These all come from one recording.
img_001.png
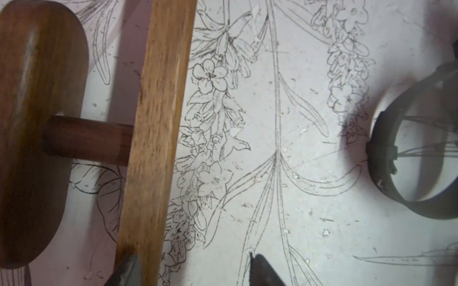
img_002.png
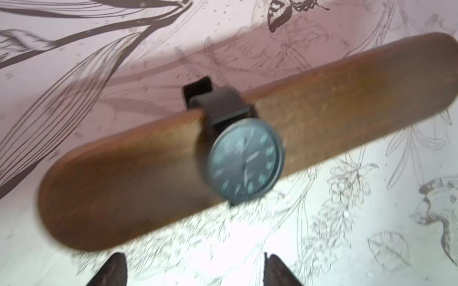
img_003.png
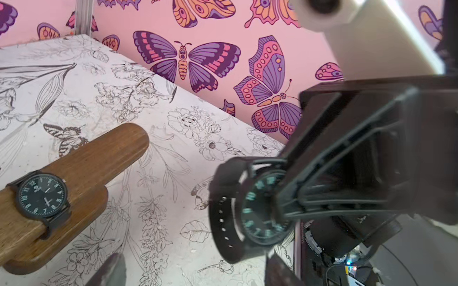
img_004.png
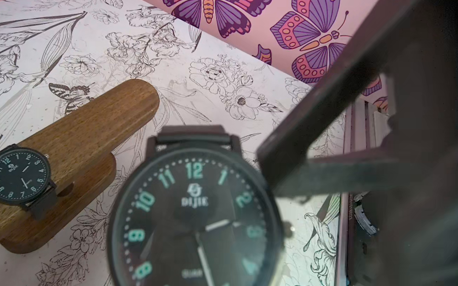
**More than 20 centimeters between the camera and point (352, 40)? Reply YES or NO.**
NO.

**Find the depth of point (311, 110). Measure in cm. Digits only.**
7.3

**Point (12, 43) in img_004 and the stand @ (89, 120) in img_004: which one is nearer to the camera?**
stand @ (89, 120) in img_004

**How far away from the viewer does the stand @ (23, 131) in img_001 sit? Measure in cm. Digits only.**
9.4

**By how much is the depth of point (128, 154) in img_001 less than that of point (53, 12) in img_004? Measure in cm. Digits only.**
32.4

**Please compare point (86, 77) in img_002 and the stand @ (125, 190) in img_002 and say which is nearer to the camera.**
stand @ (125, 190) in img_002

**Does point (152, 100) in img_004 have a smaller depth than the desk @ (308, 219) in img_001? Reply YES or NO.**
NO.

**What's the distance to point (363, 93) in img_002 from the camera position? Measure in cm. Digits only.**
14.4

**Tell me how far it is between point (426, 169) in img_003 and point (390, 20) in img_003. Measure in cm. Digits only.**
7.8

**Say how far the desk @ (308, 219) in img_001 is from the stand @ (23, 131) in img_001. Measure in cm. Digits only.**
15.8

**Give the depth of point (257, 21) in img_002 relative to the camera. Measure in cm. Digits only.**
22.3

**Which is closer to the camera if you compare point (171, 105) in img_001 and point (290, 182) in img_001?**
point (171, 105) in img_001

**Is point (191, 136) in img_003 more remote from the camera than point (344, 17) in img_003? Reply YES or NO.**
YES.

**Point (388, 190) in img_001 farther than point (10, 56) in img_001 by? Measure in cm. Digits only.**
5.5

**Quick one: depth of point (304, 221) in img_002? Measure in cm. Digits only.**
22.6

